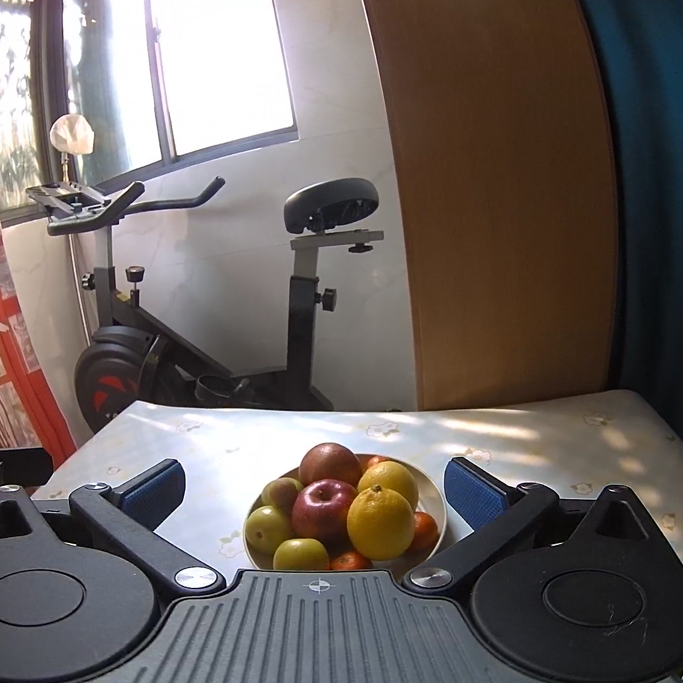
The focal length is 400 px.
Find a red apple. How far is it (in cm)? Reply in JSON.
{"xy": [328, 460], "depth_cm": 39.6}
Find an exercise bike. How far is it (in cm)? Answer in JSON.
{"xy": [135, 358], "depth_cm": 104.0}
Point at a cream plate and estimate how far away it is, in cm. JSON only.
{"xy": [432, 503], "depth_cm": 36.9}
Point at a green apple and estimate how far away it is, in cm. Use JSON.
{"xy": [266, 527], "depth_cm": 34.2}
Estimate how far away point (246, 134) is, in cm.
115.9
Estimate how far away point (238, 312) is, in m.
1.257
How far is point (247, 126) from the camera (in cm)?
114.5
